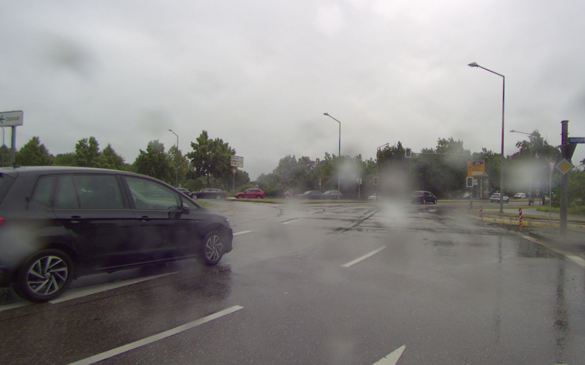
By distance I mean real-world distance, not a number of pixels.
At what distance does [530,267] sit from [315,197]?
3209 cm

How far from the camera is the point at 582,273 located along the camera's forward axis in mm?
10144

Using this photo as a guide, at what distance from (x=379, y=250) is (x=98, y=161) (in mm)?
63529

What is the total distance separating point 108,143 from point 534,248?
246 feet

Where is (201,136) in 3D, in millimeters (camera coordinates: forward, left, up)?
(61075, 14472, 7006)

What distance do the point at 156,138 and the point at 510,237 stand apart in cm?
5646

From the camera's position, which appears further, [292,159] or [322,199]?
[322,199]

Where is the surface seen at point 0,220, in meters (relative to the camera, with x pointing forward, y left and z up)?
(4.18, 3.15, -0.39)

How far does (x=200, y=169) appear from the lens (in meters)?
62.9

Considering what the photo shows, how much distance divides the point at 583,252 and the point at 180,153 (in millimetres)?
69679

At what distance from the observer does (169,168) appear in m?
63.8

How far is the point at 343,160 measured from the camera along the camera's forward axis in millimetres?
69732

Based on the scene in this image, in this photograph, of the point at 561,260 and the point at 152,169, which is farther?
the point at 152,169

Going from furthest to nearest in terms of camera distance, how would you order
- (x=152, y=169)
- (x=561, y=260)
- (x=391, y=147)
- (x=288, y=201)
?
(x=391, y=147) > (x=152, y=169) > (x=288, y=201) > (x=561, y=260)

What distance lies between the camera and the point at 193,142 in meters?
62.2

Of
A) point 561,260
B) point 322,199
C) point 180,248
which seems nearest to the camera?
point 180,248

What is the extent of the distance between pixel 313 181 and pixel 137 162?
30.6 m

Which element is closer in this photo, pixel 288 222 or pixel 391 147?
pixel 288 222

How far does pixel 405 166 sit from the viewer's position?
76.8 metres

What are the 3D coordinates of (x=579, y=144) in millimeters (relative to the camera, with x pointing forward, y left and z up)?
(12441, -9338, 1190)

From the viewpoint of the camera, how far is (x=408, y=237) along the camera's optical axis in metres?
11.2

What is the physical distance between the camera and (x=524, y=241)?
36.9 ft

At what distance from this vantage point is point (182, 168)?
236 feet
